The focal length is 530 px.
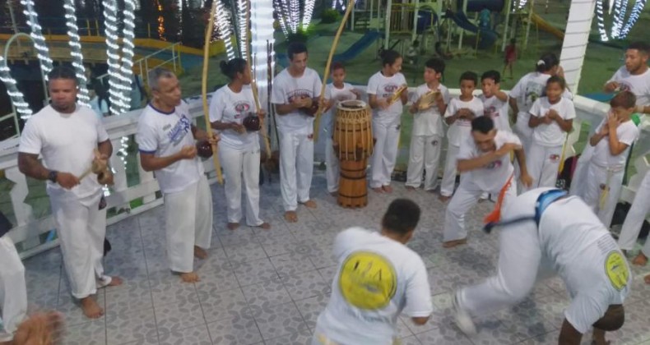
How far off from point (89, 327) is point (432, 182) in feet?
11.1

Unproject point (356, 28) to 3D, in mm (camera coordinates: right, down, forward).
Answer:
(1116, -5086, 18625)

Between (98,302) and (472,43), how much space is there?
14.2m

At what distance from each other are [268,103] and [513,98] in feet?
7.65

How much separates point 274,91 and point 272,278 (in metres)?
1.58

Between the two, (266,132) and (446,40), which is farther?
(446,40)

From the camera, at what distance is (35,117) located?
2.95 metres

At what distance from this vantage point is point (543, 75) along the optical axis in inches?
189

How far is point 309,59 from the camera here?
15.4 metres

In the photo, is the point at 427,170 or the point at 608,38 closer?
the point at 427,170

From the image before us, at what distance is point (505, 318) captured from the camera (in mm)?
3473

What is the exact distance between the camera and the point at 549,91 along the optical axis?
14.5 feet

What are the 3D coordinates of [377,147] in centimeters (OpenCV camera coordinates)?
(51, -25, 519)

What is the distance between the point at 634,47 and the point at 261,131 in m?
3.31

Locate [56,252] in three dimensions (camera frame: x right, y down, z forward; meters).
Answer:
(-2.11, 0.63, 4.15)

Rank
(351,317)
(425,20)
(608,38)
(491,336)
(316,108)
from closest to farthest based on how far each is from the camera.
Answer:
(351,317)
(491,336)
(316,108)
(425,20)
(608,38)

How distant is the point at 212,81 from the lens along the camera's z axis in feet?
45.5

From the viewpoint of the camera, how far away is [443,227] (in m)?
4.66

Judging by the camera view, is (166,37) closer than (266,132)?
No

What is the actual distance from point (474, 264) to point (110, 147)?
2.76 metres

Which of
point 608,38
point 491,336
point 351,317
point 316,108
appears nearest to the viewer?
point 351,317

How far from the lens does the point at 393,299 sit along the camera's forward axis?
218 cm

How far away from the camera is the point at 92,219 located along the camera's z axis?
343 centimetres
